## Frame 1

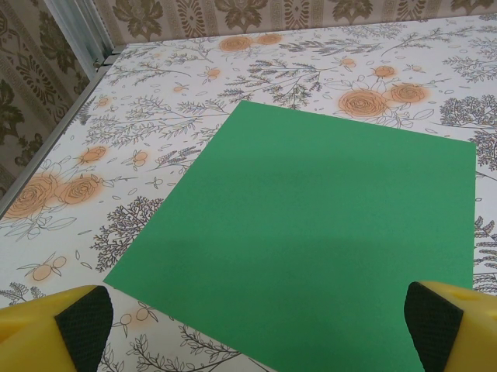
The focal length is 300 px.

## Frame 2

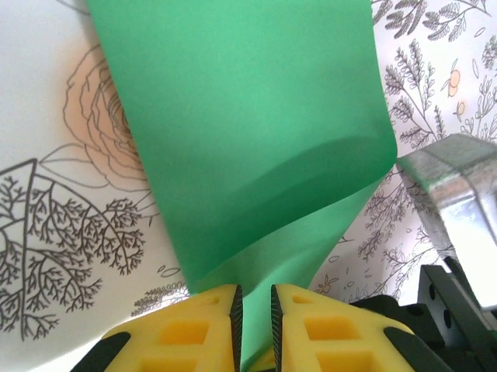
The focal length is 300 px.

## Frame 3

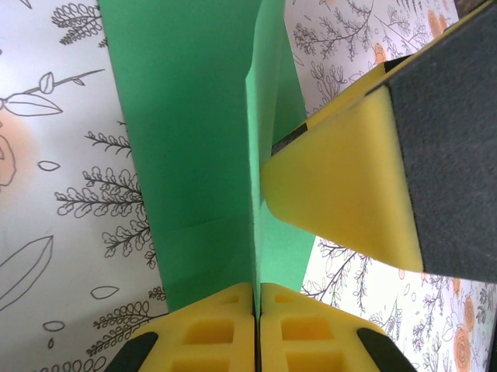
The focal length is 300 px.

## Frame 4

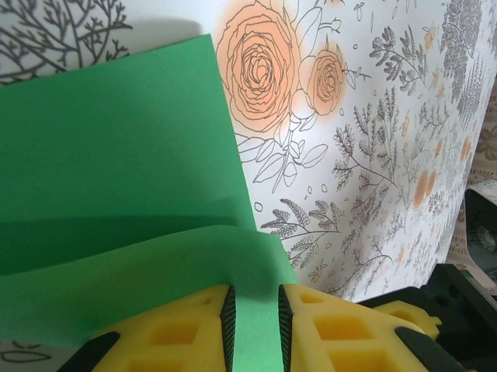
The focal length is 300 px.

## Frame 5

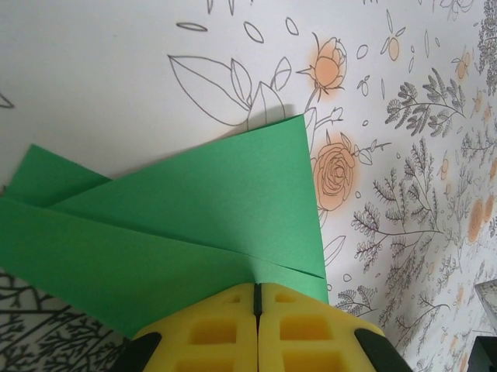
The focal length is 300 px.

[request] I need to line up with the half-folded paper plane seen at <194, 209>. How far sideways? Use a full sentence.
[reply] The left/right gap between the gripper fingers and the half-folded paper plane seen at <194, 209> measures 16 millimeters left.
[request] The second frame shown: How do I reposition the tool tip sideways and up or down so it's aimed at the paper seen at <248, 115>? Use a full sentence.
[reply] For the TCP to aim directly at the paper seen at <248, 115>, the required in-plane correction is 3 millimeters left and 50 millimeters up.
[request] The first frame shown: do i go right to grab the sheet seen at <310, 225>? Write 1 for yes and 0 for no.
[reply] 1
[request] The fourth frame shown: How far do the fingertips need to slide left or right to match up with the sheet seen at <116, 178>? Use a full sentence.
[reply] Measured left/right from the fingertips, the sheet seen at <116, 178> sits 32 millimeters left.
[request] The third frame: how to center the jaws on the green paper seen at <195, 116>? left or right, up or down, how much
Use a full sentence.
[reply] For the TCP to aim directly at the green paper seen at <195, 116>, the required in-plane correction is 22 millimeters left and 47 millimeters up.
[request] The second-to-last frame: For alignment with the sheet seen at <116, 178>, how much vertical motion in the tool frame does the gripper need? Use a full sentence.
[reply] The TCP, moving up or down in the tool frame to center on the sheet seen at <116, 178>, needs to go 44 millimeters up.
